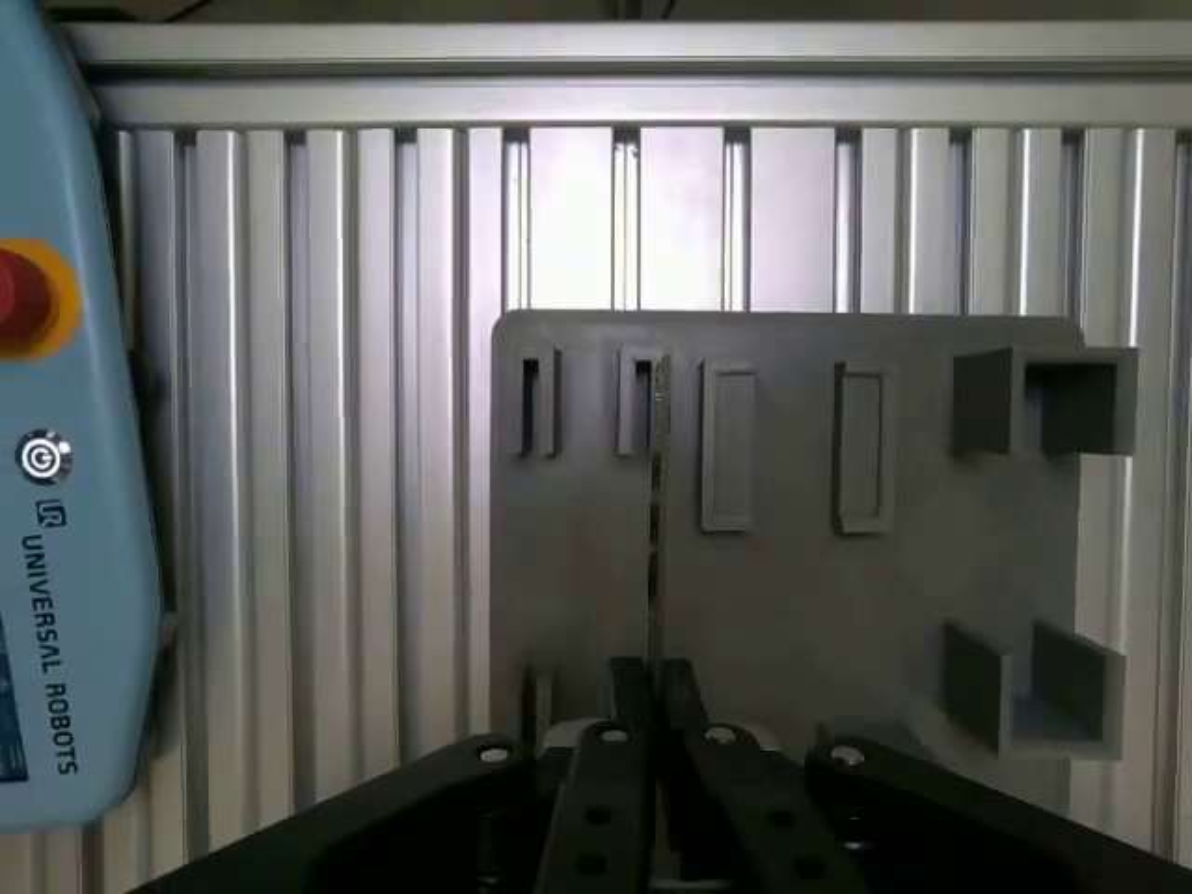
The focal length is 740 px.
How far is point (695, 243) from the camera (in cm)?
26.2
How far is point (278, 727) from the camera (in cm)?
26.8
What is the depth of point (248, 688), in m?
0.268
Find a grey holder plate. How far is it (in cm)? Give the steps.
Position in the image: (853, 513)
Edge pixels: (491, 552), (1072, 563)
Apparent size = sqrt((1072 - 491)^2 + (563 - 552)^2) = 581 px
Physical size ≈ 20.5 cm
Distance = focal length * physical size / apparent size = 740 * 20.5 / 581 = 26.1 cm
